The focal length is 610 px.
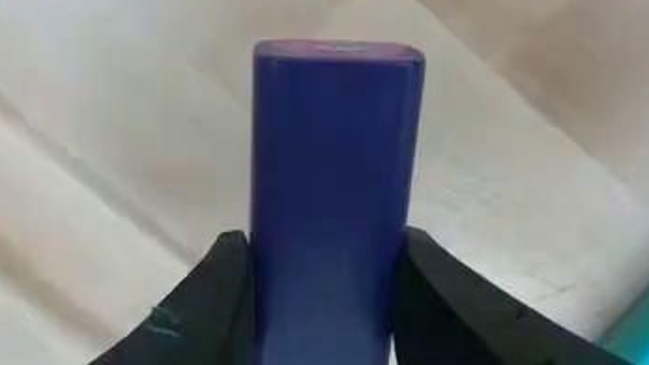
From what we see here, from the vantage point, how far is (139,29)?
14.0 centimetres

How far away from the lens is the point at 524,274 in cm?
15.5

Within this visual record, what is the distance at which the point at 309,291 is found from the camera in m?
0.102

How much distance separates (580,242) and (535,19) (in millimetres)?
55

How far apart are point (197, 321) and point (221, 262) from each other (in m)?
0.018

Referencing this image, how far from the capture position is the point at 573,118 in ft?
0.460

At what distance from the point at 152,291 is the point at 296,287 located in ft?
0.258

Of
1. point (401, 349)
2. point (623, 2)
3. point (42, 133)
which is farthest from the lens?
point (42, 133)

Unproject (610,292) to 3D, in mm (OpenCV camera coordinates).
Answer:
(70, 27, 155)

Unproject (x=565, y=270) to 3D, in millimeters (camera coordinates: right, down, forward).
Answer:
(58, 21, 154)

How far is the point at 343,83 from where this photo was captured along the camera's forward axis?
90mm

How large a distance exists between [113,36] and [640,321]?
0.142m

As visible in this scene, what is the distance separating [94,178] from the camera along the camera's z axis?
0.508 ft

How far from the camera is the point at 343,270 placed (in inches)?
3.98

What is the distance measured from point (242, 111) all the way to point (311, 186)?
0.055 m

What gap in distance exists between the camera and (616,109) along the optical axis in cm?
13.9

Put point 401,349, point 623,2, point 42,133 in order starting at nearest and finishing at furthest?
point 401,349 < point 623,2 < point 42,133

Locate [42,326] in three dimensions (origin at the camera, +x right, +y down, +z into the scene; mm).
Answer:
(-83, 42, 174)

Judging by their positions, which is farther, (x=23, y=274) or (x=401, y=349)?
(x=23, y=274)

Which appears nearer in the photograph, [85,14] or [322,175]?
[322,175]

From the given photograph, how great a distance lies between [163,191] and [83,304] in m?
0.045

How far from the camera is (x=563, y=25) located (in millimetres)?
133

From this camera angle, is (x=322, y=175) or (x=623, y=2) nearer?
(x=322, y=175)
